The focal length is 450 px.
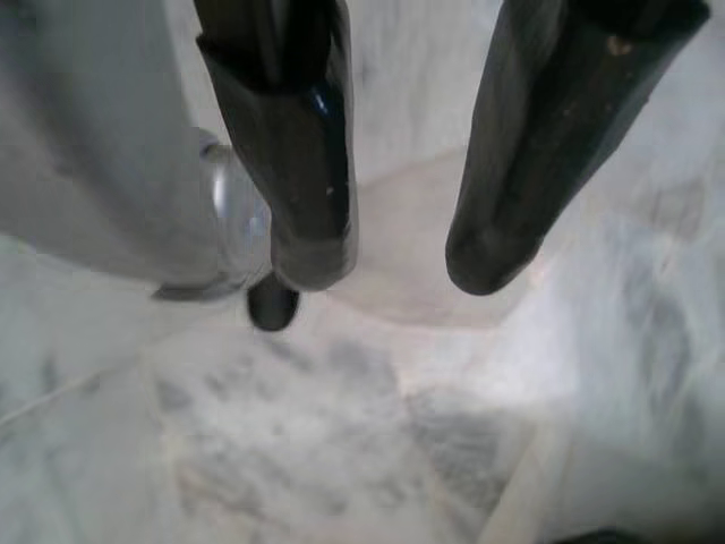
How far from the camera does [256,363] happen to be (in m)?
0.59

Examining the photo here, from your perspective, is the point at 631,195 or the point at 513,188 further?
the point at 631,195

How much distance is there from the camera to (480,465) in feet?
2.00

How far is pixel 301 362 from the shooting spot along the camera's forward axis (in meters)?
0.60

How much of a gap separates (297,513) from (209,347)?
0.824ft

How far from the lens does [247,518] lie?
0.59 m

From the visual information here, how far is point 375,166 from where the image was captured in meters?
0.61

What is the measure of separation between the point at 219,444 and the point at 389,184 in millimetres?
416

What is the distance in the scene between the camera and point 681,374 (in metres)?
0.64

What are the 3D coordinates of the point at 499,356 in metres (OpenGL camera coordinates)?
(0.185, -0.109, -0.616)

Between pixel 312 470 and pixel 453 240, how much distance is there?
1.869 feet

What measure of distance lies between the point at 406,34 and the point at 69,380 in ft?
2.13

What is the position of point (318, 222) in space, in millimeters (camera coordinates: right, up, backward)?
(-8, 9, -73)

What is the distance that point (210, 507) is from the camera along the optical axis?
58.3 cm

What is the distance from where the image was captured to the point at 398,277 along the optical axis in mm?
609

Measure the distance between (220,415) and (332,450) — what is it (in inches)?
6.15

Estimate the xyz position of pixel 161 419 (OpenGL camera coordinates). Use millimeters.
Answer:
(-268, -187, -581)

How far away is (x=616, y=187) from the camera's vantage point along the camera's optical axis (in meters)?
0.64

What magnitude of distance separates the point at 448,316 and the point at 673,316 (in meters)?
0.34

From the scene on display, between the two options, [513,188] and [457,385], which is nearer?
[513,188]

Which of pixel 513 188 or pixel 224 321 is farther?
pixel 224 321
